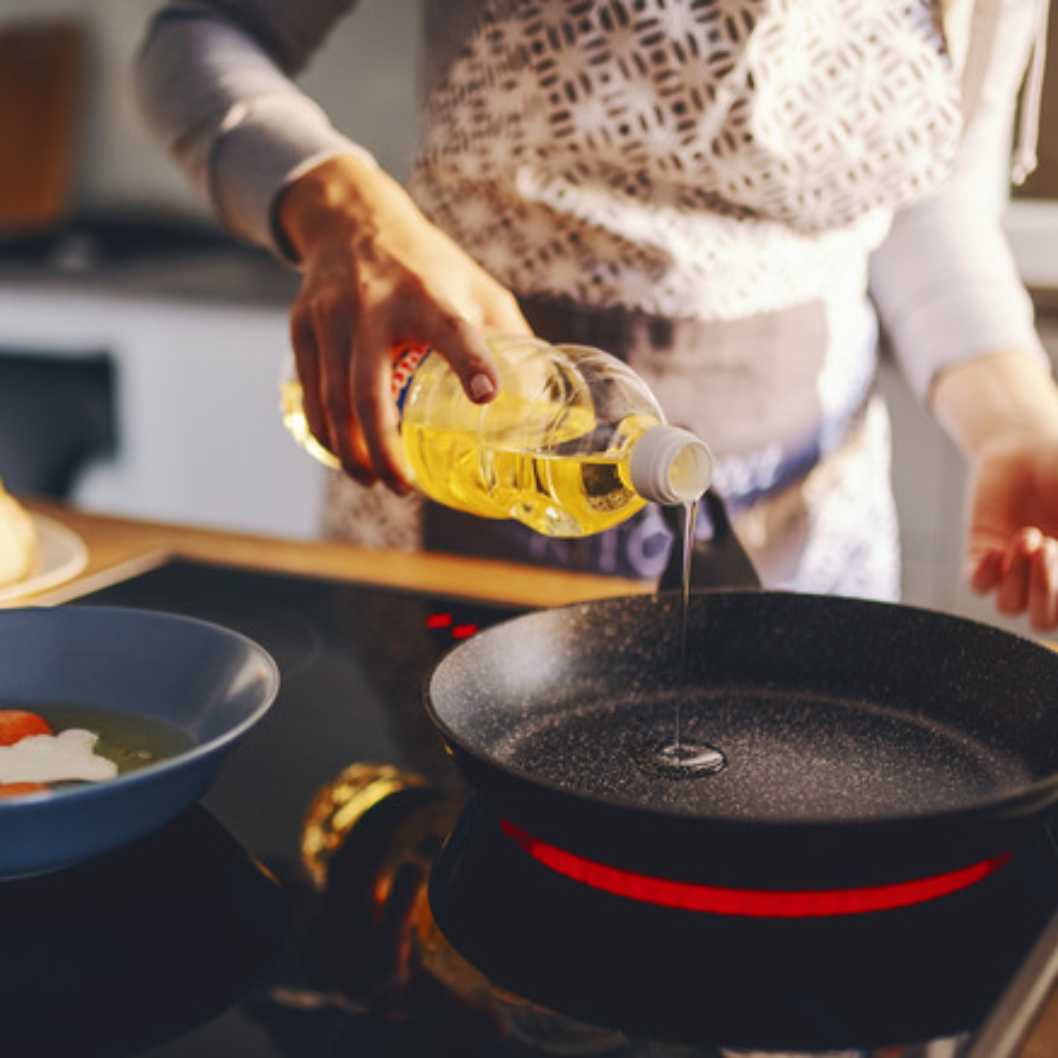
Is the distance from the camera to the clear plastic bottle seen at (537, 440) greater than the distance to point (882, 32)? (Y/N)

N

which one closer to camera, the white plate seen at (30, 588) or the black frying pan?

The black frying pan

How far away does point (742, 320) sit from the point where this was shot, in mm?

1104 mm

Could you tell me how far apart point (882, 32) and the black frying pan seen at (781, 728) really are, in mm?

412 mm

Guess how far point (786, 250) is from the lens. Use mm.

1104 mm

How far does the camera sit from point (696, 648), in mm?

864 mm

